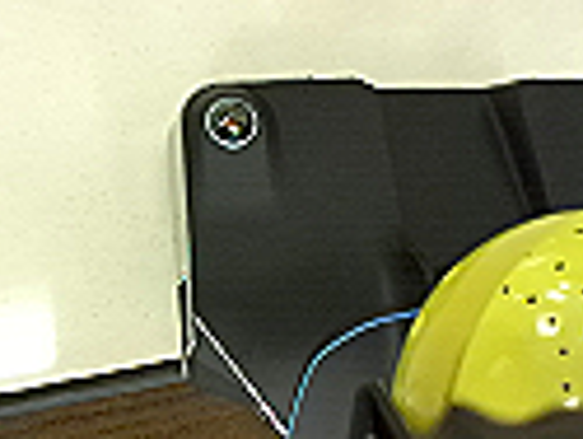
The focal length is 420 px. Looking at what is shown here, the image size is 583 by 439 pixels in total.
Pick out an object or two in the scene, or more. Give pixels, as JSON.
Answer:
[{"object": "yellow bowl", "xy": [557, 310]}]

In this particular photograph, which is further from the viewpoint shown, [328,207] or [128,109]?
[128,109]

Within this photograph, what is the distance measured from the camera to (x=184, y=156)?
44.9 centimetres

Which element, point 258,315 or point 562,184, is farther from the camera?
point 562,184

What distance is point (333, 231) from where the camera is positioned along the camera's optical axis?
1.439 ft

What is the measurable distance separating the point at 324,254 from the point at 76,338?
49.8cm

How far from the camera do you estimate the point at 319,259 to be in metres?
0.43

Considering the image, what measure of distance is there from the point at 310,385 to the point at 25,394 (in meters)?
0.53

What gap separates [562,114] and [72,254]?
705 millimetres

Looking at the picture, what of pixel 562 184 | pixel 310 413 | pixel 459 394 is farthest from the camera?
pixel 562 184

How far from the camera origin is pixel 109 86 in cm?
64.6

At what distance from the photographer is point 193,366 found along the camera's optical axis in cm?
41.5

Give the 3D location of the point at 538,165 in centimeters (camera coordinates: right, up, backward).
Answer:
(30.7, 6.7, -50.6)

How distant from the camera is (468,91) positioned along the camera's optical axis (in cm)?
57.2

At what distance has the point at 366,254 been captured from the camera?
1.422ft

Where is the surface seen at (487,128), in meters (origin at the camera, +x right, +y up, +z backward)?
(0.264, 0.123, -0.554)

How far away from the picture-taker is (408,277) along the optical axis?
0.43m

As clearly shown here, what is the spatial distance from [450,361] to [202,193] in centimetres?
34.6
